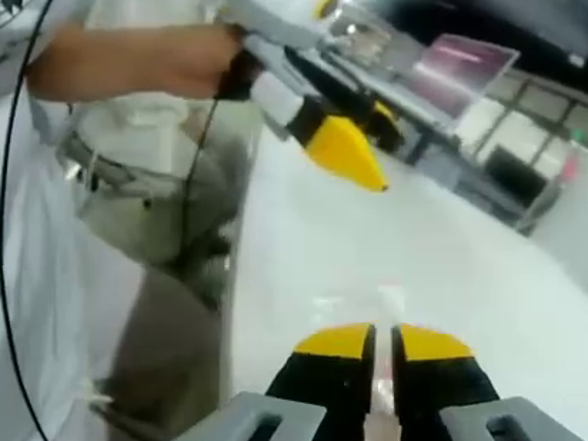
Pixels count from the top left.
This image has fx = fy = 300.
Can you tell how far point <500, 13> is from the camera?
Its depth is about 0.46 m.
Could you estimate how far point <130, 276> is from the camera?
Close to 0.34 m.
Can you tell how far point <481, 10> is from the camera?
0.49 m from the camera.
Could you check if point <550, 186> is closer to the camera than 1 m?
no
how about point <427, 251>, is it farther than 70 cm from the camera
no
